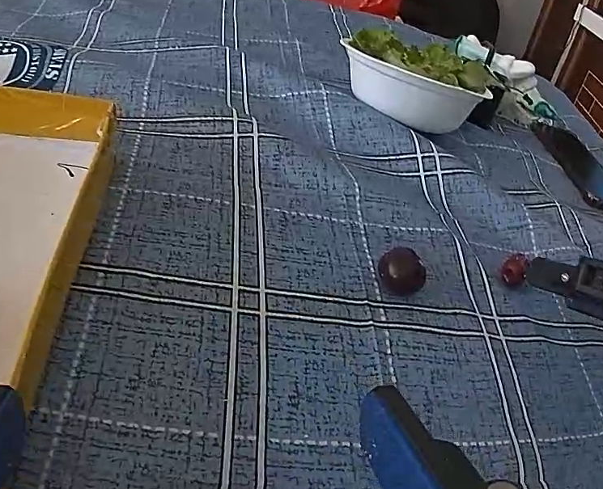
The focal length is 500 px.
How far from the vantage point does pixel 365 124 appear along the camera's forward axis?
406 millimetres

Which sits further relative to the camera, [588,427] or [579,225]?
[579,225]

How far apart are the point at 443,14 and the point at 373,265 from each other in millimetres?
1423

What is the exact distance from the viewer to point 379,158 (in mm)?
398

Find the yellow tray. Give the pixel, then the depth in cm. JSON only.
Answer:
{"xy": [65, 230], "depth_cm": 20.0}

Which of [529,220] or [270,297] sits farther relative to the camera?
[529,220]

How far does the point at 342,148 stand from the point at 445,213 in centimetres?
9.7

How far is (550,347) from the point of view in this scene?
29.7 cm

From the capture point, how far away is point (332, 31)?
60.4 centimetres

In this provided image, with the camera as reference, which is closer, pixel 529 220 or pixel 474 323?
pixel 474 323

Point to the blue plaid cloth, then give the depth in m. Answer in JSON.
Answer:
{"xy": [237, 356], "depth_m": 0.230}

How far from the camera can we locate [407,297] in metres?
0.292

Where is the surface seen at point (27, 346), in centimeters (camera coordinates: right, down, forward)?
(-9.6, 3.7, 15.5)

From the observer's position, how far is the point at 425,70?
0.422m

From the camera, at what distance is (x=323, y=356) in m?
0.245

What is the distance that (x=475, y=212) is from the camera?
38.0 centimetres

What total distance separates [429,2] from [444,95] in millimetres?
1253

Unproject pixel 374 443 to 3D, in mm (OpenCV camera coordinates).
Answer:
(17, 42, 100)

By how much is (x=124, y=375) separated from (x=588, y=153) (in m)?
0.575
